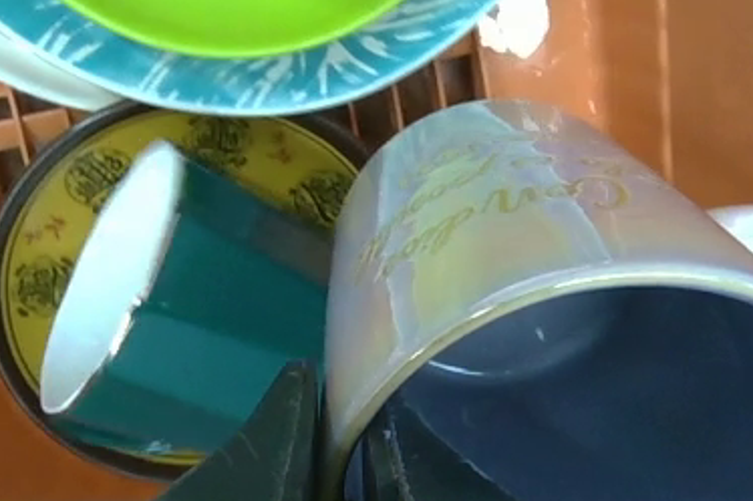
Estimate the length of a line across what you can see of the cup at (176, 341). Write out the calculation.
Actual span ≈ 7.8 cm
Edge pixels: (115, 447), (259, 200)
Span in the image = √((259 - 115)² + (447 - 200)²) = 286 px
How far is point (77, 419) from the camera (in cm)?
20.2
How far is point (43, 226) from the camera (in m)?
0.25
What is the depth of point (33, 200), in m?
0.25
